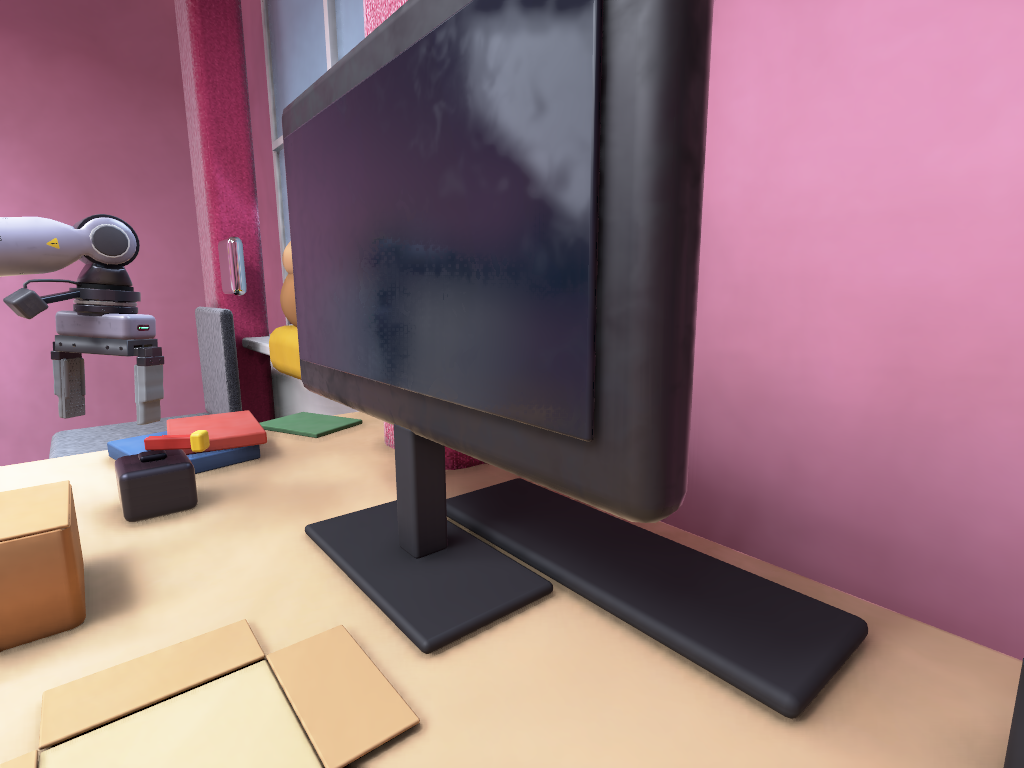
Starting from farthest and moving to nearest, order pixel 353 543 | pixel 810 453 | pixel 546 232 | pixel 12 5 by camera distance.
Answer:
pixel 12 5
pixel 810 453
pixel 353 543
pixel 546 232

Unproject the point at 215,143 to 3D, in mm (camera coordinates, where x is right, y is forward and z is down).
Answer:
(-1068, 1896, -866)

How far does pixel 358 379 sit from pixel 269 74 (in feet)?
6.73

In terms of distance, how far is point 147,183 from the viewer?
2.57 m

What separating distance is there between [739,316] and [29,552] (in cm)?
90.8

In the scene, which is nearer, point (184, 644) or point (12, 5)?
point (184, 644)

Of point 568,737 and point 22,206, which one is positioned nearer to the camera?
point 568,737

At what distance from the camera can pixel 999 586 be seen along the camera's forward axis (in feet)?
2.12

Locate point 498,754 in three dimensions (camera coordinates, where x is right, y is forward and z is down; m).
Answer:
(-0.008, 0.322, 0.227)

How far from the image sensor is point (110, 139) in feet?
8.07

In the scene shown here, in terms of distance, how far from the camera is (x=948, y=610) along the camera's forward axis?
68.9 centimetres

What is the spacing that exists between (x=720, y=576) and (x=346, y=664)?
332 mm

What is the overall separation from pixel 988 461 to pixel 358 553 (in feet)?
2.46

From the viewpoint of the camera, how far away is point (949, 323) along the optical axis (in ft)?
2.15

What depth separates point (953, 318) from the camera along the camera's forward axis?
651mm

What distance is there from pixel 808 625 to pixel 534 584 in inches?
8.85

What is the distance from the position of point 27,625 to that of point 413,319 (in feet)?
1.29

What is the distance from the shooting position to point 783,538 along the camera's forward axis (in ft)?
2.78

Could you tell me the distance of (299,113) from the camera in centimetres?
62.5

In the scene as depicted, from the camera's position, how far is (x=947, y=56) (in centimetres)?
62.8

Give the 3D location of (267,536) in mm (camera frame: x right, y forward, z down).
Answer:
(-284, 612, 177)

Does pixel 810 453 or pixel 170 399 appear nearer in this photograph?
pixel 810 453

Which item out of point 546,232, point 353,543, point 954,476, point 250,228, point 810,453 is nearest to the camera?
point 546,232
